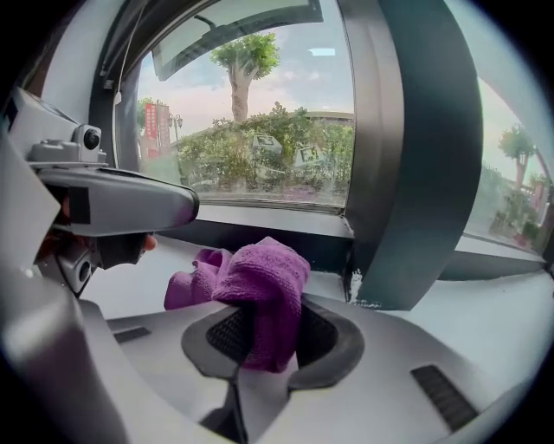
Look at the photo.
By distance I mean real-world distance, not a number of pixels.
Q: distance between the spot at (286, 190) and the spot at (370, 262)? about 6.6 inches
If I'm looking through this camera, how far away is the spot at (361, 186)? about 4.5 inches
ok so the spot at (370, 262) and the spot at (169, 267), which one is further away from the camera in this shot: the spot at (169, 267)
